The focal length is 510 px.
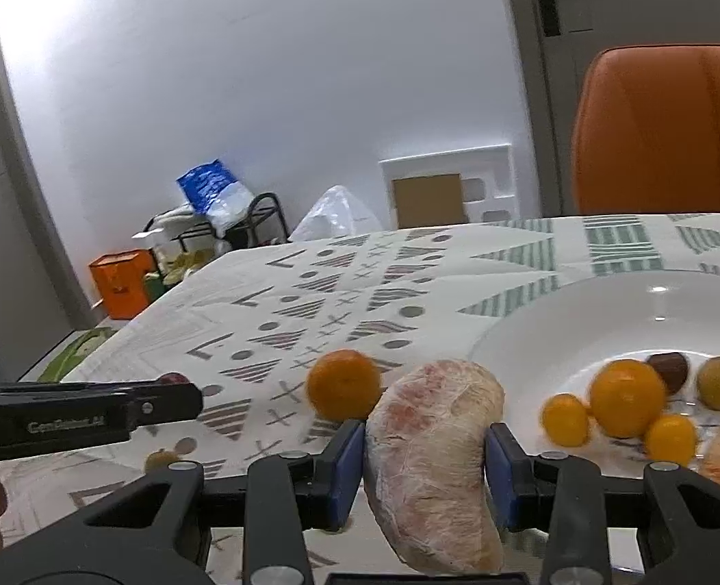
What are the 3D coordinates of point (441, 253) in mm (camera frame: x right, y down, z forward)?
(74, -36, 464)

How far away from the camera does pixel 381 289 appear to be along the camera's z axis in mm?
422

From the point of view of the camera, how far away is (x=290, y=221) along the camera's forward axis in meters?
2.025

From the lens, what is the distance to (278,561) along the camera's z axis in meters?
0.061

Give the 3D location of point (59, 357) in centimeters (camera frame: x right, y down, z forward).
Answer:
(-162.9, 32.5, 238.8)

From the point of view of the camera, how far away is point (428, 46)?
4.985 ft

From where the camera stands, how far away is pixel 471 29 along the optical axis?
1.437 metres

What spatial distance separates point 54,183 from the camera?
2.370m

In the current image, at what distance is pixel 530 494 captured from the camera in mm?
86

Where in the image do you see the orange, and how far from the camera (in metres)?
[344, 383], 0.280 metres

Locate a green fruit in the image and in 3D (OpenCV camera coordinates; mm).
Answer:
(718,383), at (171, 44, 199)

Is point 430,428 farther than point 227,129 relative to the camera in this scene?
No

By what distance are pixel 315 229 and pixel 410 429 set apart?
164.8cm

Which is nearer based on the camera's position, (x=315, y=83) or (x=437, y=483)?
(x=437, y=483)

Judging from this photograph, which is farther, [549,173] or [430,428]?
[549,173]

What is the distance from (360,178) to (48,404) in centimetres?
174.0

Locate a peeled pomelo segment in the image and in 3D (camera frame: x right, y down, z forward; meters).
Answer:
(434, 467), at (0.016, 0.039, 0.109)

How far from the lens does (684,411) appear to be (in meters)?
0.212

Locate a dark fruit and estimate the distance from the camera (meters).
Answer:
[667, 371], 0.215 meters

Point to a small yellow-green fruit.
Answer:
(161, 461)

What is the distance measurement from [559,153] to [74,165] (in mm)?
2331

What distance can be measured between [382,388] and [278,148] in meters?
1.741
